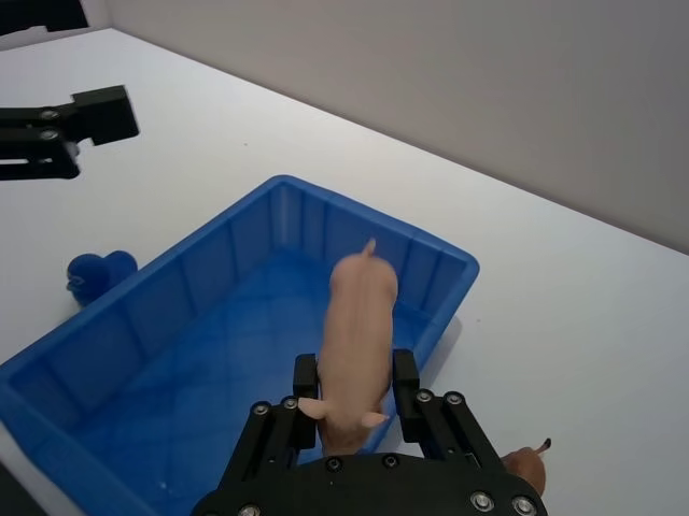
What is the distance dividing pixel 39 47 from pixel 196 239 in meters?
0.640

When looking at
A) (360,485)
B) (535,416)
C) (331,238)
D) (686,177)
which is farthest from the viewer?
(686,177)

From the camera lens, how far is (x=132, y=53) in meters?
0.693

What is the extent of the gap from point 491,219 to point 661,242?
7.25 inches

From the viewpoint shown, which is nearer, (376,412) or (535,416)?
(376,412)

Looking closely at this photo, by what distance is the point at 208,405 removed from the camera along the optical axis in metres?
0.274

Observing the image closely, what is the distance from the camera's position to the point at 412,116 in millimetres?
535

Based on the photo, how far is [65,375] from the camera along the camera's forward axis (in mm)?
234

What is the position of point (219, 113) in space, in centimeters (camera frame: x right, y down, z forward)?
(-16.6, -19.5, 56.8)

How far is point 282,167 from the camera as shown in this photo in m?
0.488

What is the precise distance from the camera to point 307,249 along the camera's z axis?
0.376 meters

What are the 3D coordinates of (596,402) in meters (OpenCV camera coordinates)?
(0.183, 0.104, 0.302)

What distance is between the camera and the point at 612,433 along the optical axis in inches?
11.24

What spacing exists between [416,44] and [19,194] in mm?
449

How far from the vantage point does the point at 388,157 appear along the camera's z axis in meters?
0.522

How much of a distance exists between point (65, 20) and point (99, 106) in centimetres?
7.9

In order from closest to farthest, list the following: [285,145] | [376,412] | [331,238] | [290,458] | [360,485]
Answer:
1. [360,485]
2. [290,458]
3. [376,412]
4. [331,238]
5. [285,145]

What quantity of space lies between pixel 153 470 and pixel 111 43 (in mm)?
737

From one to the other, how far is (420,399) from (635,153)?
40.7 centimetres

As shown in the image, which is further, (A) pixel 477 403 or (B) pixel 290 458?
(A) pixel 477 403

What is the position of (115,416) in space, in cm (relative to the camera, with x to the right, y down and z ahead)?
(-14.2, 9.9, 26.3)

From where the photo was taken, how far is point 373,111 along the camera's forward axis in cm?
56.4
